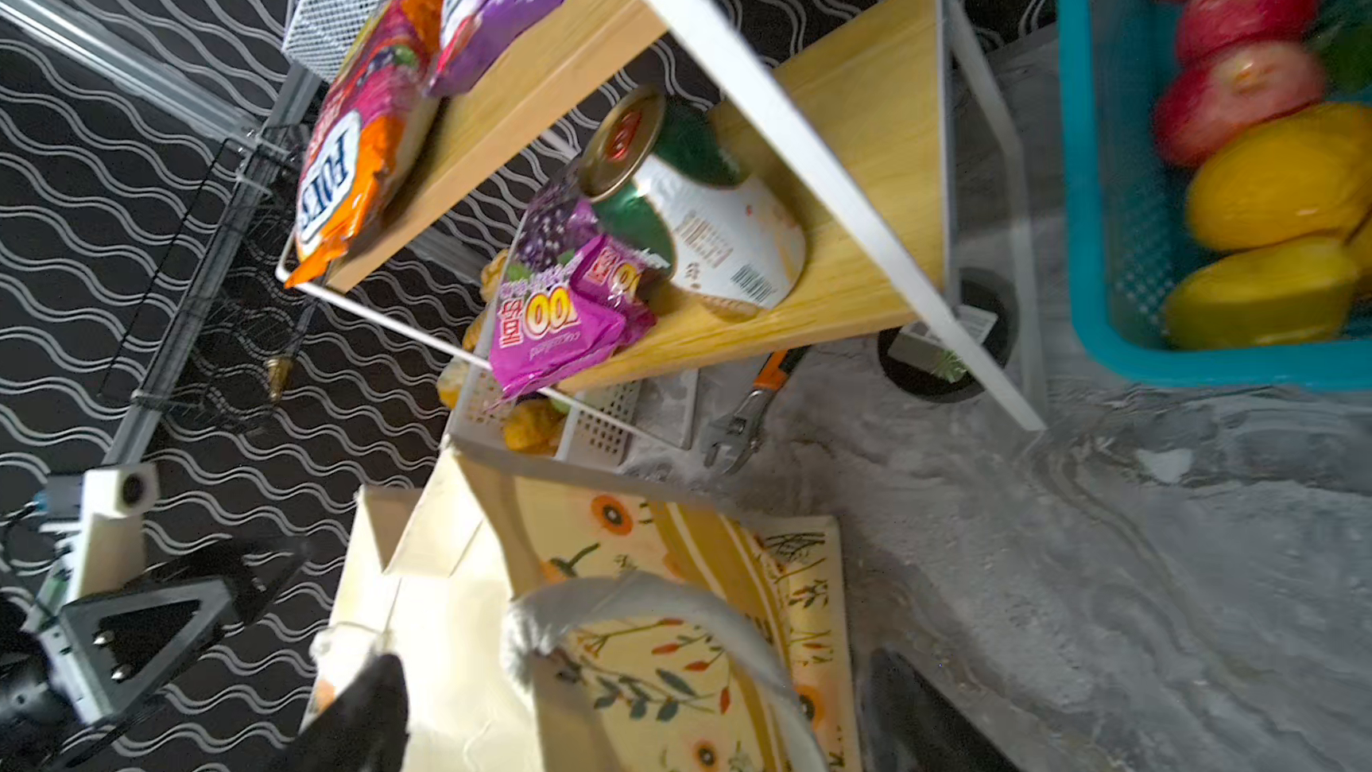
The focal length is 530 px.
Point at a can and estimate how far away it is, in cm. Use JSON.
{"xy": [672, 192], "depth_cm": 22.3}
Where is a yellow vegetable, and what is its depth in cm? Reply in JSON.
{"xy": [1260, 285], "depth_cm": 23.4}
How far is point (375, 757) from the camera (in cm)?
8.2
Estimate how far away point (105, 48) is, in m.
0.640
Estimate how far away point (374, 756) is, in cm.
8.2
